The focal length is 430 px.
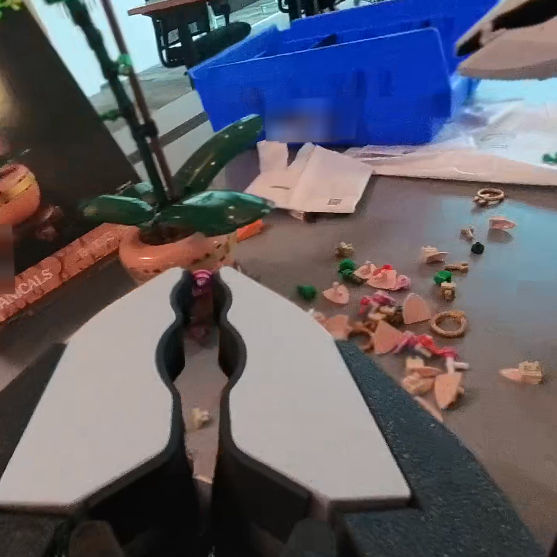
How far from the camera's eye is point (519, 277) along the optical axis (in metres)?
0.301

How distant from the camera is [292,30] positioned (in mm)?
646

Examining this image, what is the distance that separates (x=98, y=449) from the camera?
0.066 m

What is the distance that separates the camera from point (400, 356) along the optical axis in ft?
0.857

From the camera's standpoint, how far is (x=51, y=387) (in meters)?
0.075

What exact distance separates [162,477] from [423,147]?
17.65 inches

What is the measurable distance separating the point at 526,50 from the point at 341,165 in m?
0.210

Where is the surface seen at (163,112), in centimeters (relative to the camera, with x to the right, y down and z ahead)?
(-22.8, -31.5, 80.3)

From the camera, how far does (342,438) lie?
75 mm

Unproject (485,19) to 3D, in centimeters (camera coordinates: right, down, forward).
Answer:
(9.6, -12.6, 23.9)

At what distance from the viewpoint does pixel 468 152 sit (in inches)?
16.39

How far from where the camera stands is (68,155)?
332mm

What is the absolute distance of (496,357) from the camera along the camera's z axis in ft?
0.832

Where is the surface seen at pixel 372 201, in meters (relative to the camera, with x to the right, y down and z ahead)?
(0.076, -0.068, 0.408)
